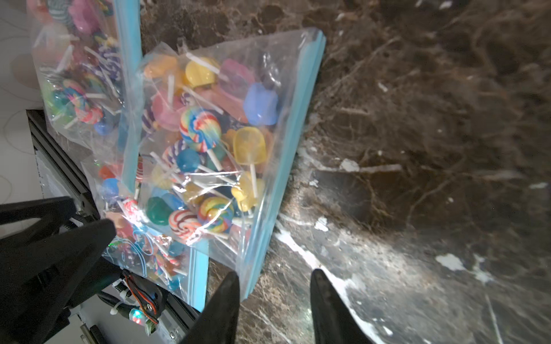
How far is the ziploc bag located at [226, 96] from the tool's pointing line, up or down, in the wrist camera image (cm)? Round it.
7 centimeters up.
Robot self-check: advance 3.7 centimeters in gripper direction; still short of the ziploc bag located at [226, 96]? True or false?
True.
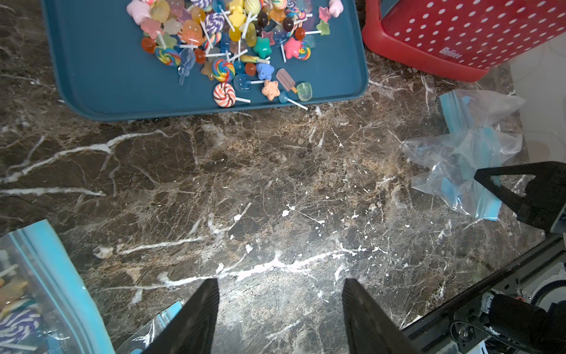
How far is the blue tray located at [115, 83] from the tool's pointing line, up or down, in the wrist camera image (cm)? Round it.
8 centimeters up.
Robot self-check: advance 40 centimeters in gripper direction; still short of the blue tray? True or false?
False.
